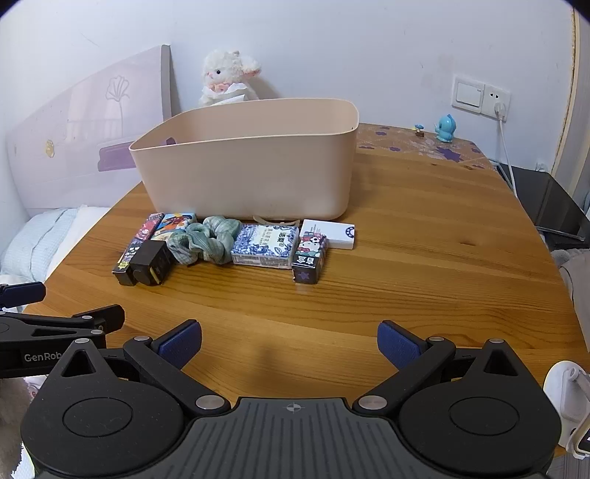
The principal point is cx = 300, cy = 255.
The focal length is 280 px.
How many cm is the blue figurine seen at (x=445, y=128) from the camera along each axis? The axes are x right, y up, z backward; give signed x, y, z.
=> [37.0, 31.9, -55.0]
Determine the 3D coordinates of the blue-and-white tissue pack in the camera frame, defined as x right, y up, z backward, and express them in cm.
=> [-3.5, 1.4, -28.7]
